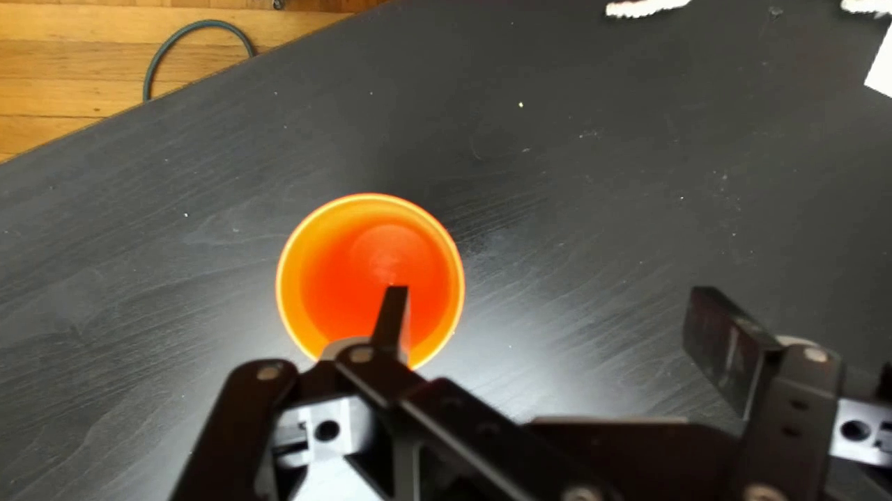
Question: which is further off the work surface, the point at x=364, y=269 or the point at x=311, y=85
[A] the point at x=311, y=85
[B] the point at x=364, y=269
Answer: B

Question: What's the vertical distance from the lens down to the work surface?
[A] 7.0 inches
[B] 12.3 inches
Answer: B

